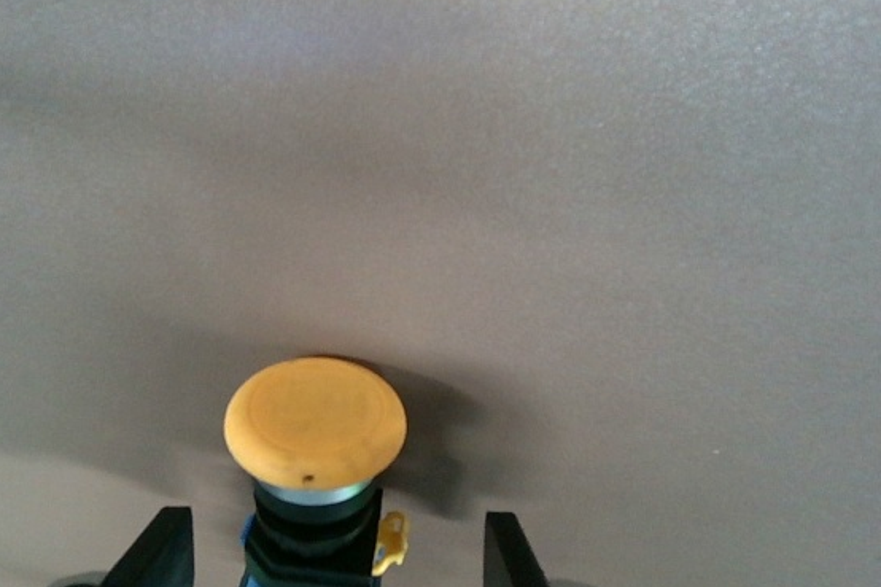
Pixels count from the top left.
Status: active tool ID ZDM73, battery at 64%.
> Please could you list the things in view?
Yellow-orange round cap, black body, small yellow piece, dark gripper fingers, greyish surface
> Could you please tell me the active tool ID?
The active tool ID is ZDM73.
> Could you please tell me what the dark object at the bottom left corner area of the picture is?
It appears to be one of the gripper's black fingers.
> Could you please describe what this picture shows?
A round yellow-orange cap on a black body, with a small yellow piece beside it, sits between two dark gripper fingers in front of a plain greyish surface.
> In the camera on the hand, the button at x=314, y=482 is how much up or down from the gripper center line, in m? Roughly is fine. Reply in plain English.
In the gripper frame, the vertical correction needed to align with the button at x=314, y=482 is 0.03 m up.
